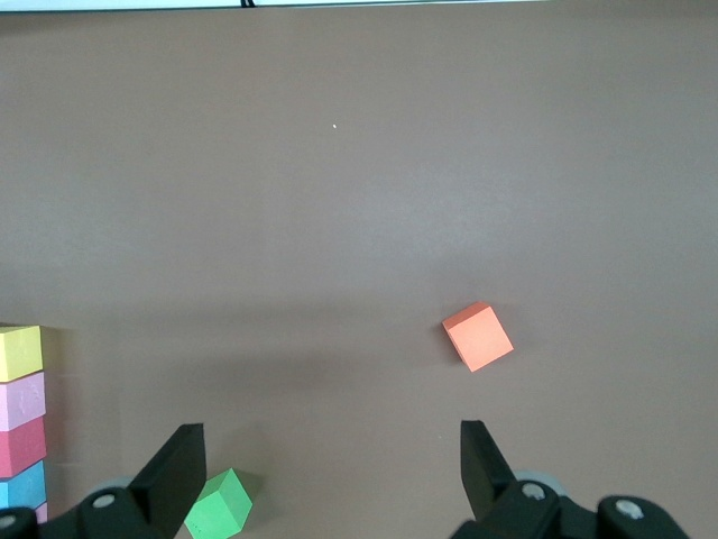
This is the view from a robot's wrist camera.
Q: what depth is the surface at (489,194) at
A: Estimated at 58.6 cm.
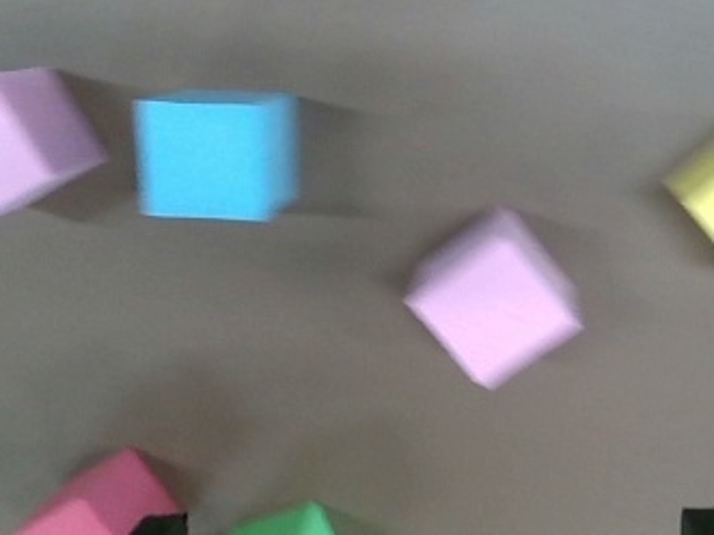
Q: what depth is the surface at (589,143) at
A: Estimated at 44.5 cm.
